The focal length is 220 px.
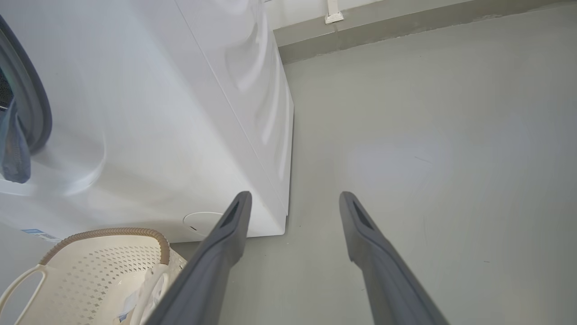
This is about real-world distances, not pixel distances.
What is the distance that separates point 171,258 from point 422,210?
16.13 inches

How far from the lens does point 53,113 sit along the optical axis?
23.3cm

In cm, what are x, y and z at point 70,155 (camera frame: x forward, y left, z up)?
(28.2, 29.2, 1.0)

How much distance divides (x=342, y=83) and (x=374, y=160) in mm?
325

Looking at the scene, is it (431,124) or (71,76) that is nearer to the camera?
(71,76)

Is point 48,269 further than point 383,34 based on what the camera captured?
No

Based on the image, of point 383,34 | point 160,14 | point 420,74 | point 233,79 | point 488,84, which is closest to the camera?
point 160,14

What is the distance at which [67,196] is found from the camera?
1.074ft

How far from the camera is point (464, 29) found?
0.692 meters

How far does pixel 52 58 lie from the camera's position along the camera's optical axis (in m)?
0.181

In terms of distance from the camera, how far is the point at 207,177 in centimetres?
27.8

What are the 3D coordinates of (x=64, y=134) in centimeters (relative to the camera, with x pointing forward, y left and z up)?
(25.5, 27.1, 3.3)

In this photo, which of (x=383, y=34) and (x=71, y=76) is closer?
(x=71, y=76)

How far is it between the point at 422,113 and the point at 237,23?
44.8 centimetres

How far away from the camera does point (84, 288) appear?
41.5cm

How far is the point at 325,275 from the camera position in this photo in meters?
0.361

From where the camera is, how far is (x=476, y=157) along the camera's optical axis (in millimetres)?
409

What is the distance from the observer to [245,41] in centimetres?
32.6

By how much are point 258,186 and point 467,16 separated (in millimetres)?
918

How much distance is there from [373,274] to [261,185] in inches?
10.23

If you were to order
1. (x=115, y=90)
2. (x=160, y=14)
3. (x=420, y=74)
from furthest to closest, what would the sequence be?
(x=420, y=74), (x=115, y=90), (x=160, y=14)

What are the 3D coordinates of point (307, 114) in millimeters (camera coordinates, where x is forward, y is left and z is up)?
(641, -56, 137)

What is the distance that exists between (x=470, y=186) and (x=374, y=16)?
70.3 cm
